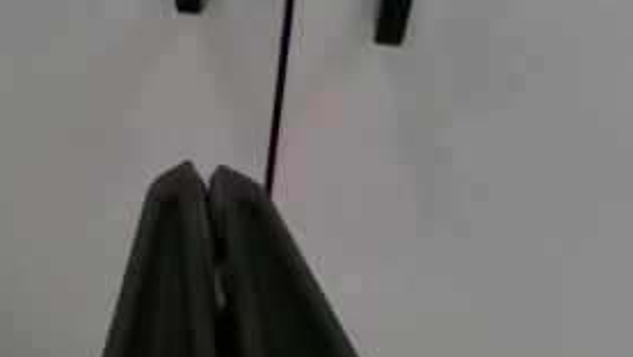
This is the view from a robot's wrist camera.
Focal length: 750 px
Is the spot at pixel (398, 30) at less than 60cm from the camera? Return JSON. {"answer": true}
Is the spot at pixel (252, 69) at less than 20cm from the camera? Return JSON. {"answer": false}
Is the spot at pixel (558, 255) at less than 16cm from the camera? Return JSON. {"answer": false}
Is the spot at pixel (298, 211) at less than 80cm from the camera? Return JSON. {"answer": true}
